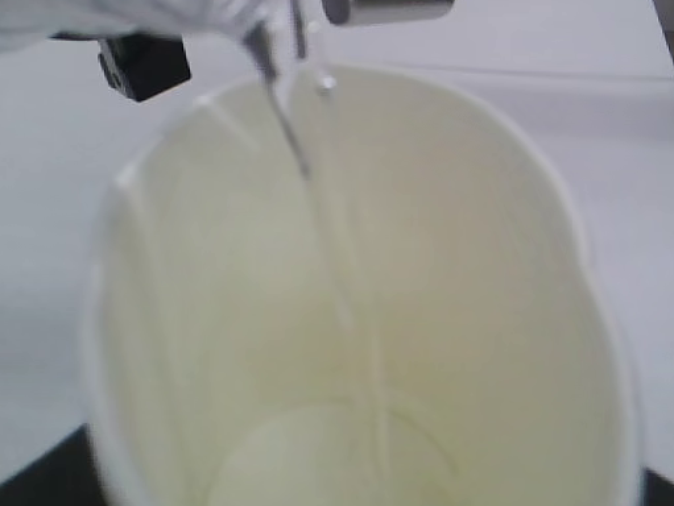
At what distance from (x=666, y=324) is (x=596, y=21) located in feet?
0.88

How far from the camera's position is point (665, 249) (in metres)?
0.28

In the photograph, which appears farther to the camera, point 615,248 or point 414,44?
point 414,44

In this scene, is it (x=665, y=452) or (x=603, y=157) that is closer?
(x=665, y=452)

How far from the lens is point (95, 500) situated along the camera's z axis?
0.07 m

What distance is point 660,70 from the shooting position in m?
0.39

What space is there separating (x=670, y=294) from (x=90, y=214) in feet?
0.84

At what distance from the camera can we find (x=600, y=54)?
405 millimetres

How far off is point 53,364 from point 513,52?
32.4 cm

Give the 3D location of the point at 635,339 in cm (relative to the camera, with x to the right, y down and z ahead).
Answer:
(11.0, 3.2, 24.6)

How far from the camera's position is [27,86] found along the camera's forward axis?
1.338 ft

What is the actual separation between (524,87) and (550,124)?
0.135 feet

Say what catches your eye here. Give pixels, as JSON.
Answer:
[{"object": "cup", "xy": [293, 127]}]

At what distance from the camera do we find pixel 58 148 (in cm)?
35.4

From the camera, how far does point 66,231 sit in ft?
0.99

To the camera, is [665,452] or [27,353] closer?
[665,452]

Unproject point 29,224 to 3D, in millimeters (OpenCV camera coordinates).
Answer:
(-146, -14, 307)

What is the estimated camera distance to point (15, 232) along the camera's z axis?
0.995 feet
